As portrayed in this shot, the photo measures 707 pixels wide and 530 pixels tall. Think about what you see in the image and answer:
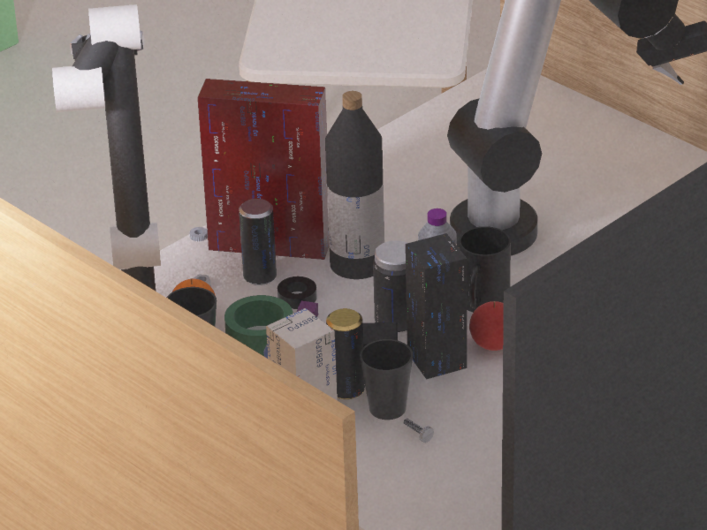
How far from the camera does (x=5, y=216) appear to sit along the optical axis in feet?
10.383

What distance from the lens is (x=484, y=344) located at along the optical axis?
3.746 m

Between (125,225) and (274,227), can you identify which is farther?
(274,227)

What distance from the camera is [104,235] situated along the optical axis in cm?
519.3

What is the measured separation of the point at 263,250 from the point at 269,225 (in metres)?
0.043

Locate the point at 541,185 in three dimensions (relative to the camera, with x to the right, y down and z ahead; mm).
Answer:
(311, -133, 4142)

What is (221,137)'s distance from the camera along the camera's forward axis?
3881mm

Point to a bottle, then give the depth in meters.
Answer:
[354, 190], 3.839 meters

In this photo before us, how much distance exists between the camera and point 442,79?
4794 millimetres

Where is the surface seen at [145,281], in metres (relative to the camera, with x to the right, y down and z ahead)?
(-0.313, 0.025, 3.755)

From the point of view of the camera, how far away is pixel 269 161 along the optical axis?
3.891 meters

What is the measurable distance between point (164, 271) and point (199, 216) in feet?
4.195

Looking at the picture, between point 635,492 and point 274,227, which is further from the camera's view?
point 274,227

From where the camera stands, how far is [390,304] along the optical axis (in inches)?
148.94

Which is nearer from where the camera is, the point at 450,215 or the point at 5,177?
the point at 450,215

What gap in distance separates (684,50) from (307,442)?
1.350 meters

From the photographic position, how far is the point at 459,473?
3540mm

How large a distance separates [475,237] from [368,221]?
0.167 m
